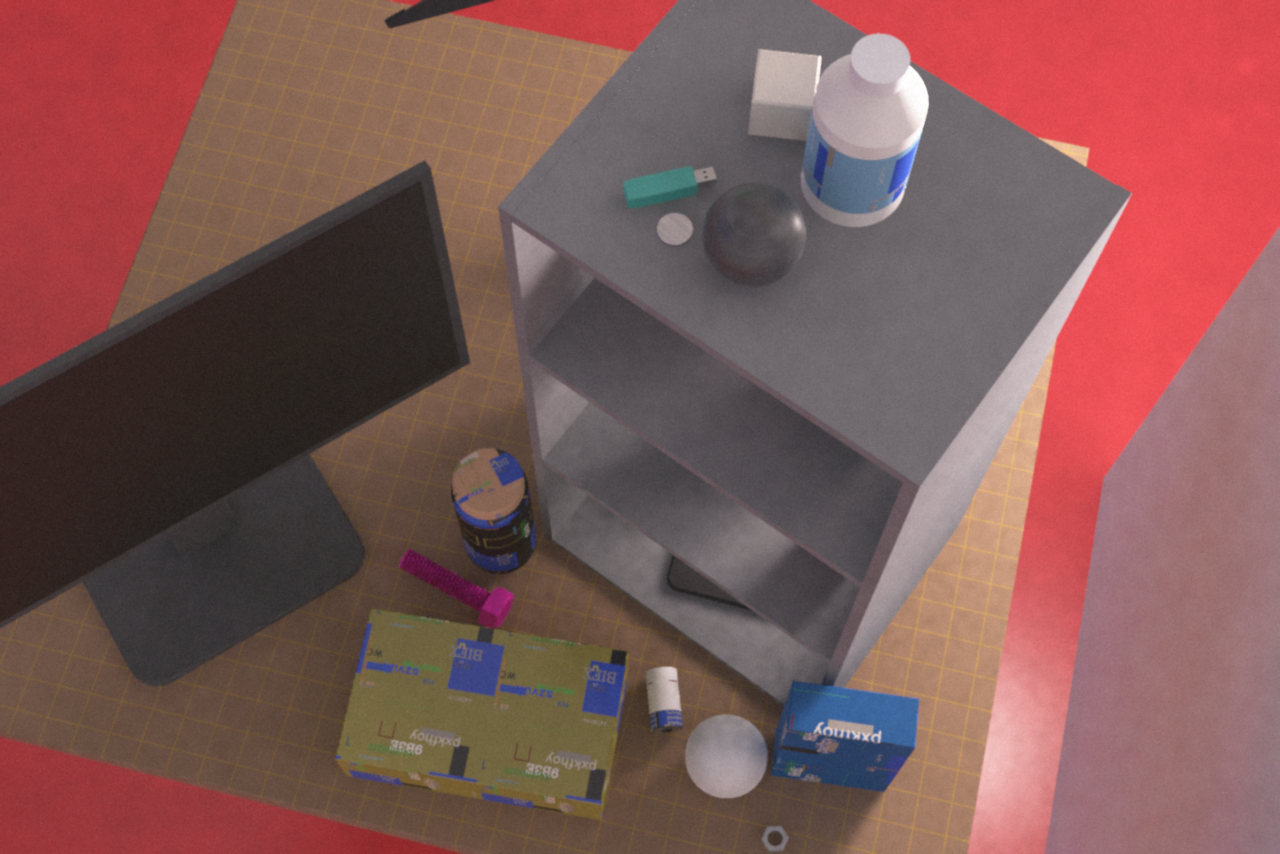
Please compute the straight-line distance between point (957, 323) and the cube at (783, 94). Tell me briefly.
Straight-line distance, point (957, 323) to the cube at (783, 94): 0.16 m.
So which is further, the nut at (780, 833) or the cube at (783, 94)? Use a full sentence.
Of the nut at (780, 833) and the cube at (783, 94), the one sitting further away is the nut.
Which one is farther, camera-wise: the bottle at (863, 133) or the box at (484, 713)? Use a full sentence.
Between the bottle at (863, 133) and the box at (484, 713), the greater distance from the camera belongs to the box.
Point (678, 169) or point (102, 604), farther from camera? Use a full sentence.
Comparing how far point (678, 169) and point (102, 604) are from the camera, the farther is point (102, 604).
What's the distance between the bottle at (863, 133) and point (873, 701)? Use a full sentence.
The Euclidean distance from the bottle at (863, 133) to point (873, 701) measures 0.53 m.
